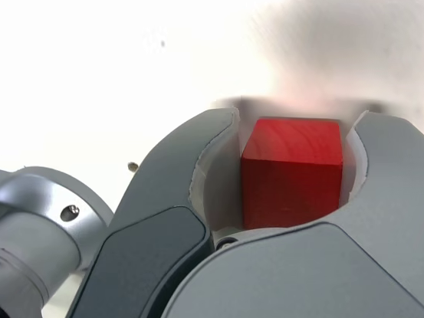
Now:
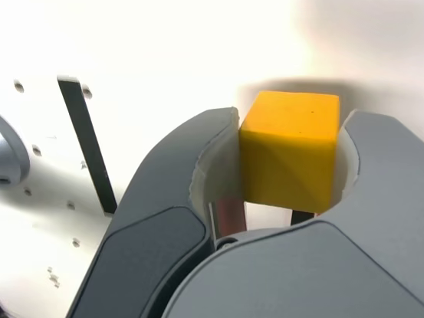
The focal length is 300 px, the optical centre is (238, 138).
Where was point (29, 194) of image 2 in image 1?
hidden
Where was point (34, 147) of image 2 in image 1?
hidden
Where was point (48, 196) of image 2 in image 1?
hidden
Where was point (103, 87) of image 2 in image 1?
hidden
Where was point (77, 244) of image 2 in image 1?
out of view
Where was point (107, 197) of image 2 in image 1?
hidden
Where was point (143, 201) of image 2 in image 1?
on the gripper
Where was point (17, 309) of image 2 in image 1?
out of view
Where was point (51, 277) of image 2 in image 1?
out of view
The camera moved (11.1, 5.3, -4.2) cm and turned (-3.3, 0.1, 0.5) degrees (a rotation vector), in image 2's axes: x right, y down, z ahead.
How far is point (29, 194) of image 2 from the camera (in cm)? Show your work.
Same point in image 1: hidden, so can't triangulate
Estimated depth ≈ 32.2 cm
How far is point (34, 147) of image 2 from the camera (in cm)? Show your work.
Same point in image 1: hidden, so can't triangulate
Estimated depth ≈ 28.0 cm
